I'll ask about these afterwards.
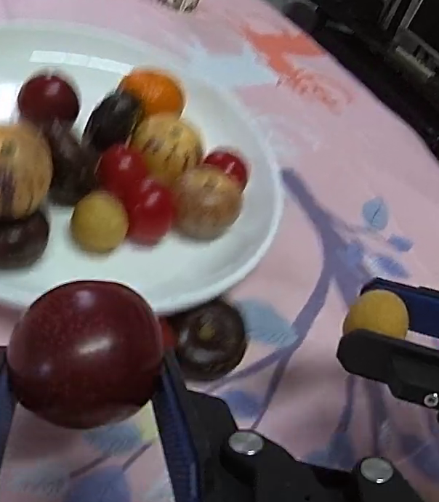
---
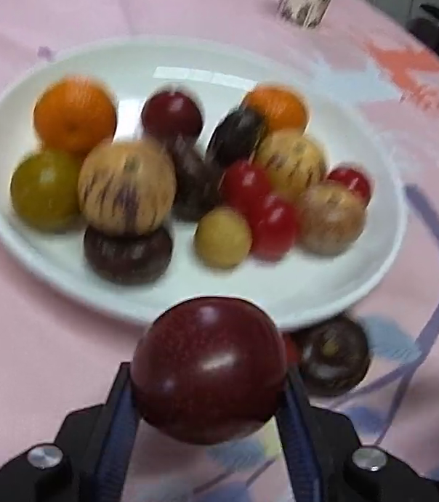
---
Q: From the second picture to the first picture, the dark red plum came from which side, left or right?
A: right
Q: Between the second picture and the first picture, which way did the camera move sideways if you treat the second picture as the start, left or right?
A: right
